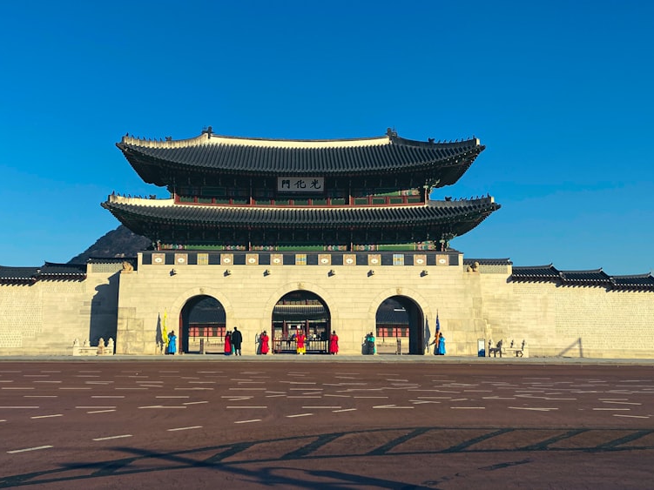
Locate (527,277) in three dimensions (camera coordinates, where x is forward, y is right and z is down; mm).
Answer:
(34696, 13138, 2118)

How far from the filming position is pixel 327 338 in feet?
112

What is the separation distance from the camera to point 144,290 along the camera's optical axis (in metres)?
32.6

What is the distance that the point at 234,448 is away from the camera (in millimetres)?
7953

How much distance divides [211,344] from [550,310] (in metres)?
32.5

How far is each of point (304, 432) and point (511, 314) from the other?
2818 centimetres

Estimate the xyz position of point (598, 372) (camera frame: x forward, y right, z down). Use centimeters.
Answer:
(2457, 1252, 588)

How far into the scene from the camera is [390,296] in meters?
33.7

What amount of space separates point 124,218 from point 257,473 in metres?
29.0

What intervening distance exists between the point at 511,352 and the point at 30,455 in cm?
3022

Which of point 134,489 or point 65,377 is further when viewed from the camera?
point 65,377

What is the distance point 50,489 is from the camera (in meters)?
5.72

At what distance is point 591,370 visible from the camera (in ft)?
84.2

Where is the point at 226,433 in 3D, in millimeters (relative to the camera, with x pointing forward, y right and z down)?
(9120, -1806, 3400)

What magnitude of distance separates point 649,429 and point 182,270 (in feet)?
91.3

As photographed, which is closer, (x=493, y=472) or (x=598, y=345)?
(x=493, y=472)

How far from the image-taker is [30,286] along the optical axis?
107 feet

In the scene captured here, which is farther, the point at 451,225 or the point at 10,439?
the point at 451,225

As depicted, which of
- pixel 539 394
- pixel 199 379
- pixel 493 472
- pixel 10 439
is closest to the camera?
pixel 493 472

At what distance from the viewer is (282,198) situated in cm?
3649

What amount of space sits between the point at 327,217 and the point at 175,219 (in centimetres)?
994

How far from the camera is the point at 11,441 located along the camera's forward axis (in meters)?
8.20

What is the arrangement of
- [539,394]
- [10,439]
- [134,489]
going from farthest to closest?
[539,394] > [10,439] > [134,489]
